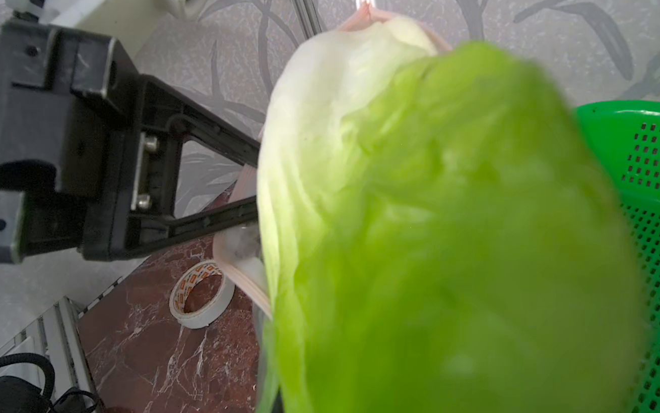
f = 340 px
[request] In three-dimensional space, how far apart are the point at column 605, row 161 and the point at column 539, row 2, in centimeters?
[reply] 24.5 centimetres
[request] Estimate the distance that separates the point at column 115, row 323 and the point at column 23, row 407. [centimeters]
[reply] 21.2 centimetres
[request] Depth-wise, which is further back, the point at column 160, row 359 or the point at column 84, row 318?
[reply] the point at column 84, row 318
[request] Which of the point at column 115, row 323 and the point at column 23, row 407 is at the greater distance from the camera?
[reply] the point at column 115, row 323
[request] Camera distance of the point at column 605, row 161, in centimeters?
[reply] 40.7 centimetres
[request] Depth of the point at column 539, row 2 from the viewer, in centimeters?
[reply] 49.1 centimetres
[request] Estimate depth: the point at column 290, row 399. [centimeters]
[reply] 7.0 centimetres
